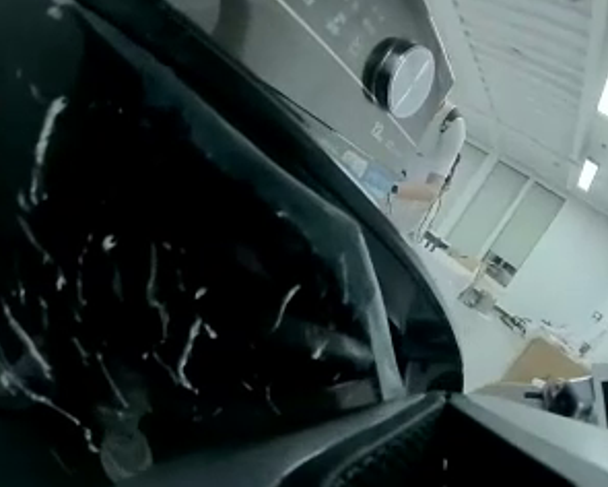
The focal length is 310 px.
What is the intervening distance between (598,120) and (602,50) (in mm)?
1197

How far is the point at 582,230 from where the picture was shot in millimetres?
3471

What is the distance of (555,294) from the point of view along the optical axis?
11.933 ft

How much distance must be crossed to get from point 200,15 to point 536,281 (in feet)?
17.165

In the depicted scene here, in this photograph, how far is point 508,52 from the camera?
8.063 ft

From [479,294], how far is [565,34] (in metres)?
3.930

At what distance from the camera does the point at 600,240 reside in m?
3.249

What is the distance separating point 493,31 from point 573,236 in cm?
338.2

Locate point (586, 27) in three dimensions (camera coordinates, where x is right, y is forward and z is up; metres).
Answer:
(1.930, 1.388, 1.734)

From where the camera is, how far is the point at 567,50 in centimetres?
174.6

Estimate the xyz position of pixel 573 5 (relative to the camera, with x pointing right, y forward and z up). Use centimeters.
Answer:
(173.5, 132.2, 182.7)

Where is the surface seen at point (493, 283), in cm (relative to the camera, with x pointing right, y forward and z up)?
(301.3, 437.4, -69.0)

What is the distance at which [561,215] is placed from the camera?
12.214ft

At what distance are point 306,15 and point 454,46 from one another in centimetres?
411.8

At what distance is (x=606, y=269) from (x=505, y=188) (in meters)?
2.196

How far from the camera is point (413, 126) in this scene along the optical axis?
11.96 inches

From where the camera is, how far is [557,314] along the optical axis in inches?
140.64

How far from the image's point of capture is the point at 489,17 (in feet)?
7.287
